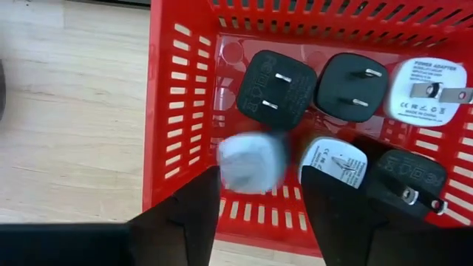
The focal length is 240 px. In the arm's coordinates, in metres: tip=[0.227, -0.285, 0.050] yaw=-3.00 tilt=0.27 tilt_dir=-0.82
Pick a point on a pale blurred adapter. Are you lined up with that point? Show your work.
Pale blurred adapter: pixel (253, 162)
Going straight down, the gripper lands at: (260, 176)
Offset right in the image: about -0.004 m
Offset up in the image: about 0.007 m
Image right, in the arm's axes = (cos(yaw), sin(yaw)) = (cos(-3.00), sin(-3.00)) = (-0.990, -0.141)
Image up, in the arm's axes = (-sin(yaw), cos(yaw)) = (0.141, -0.990)
Move = offset right * image right + offset up * image up = -0.004 * (-0.990, -0.141) + 0.007 * (0.141, -0.990) = (0.005, -0.006) m
New position = tip + move = (0.227, -0.285) + (0.005, -0.006) = (0.232, -0.291) m
Distance to move = sqrt(0.005^2 + (-0.006)^2) = 0.008 m
Lined up (within 0.02 m)? 0.008 < 0.02, so yes
